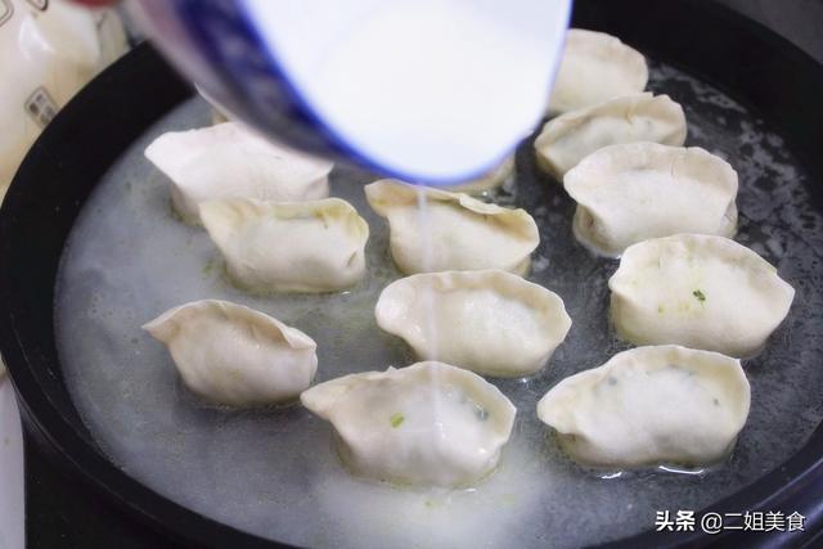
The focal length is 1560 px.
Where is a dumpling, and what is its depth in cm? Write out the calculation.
Position in the image: (651, 408)
Edges: (540, 418), (749, 397)
Span in pixels = √((749 - 540)² + (418 - 397)²) = 210 px
True span ≈ 7.3 cm
Depth = focal length · true span / span in pixels = 1560 · 7.3 / 210 = 54.2 cm
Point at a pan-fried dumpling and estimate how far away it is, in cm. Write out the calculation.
Position in the image: (416, 423)
Edges: (302, 403), (508, 433)
Span in pixels = √((508 - 302)² + (433 - 403)²) = 208 px
True span ≈ 7.3 cm
Depth = focal length · true span / span in pixels = 1560 · 7.3 / 208 = 54.8 cm
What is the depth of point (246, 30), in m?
0.377
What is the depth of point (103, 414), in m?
0.576
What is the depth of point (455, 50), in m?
0.433
